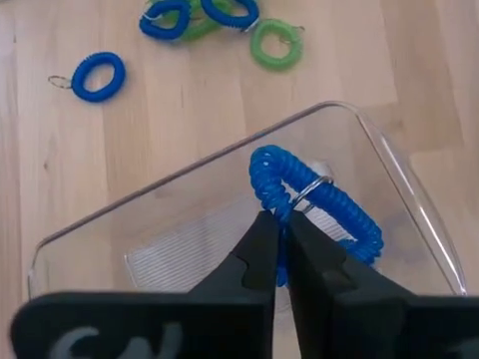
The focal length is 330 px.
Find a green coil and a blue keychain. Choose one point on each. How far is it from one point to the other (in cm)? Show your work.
Green coil: at (271, 25), depth ≈ 30.7 cm
Blue keychain: at (242, 23), depth ≈ 30.2 cm
Gap across the image ≈ 2.7 cm
Depth gap = 30.7 − 30.2 = 0.5 cm
Total distance = √(gap across the image² + depth gap²) = √(2.7² + 0.5²) = 2.7 cm
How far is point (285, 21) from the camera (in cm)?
31.1
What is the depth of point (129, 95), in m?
0.321
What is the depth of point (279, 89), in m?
0.302
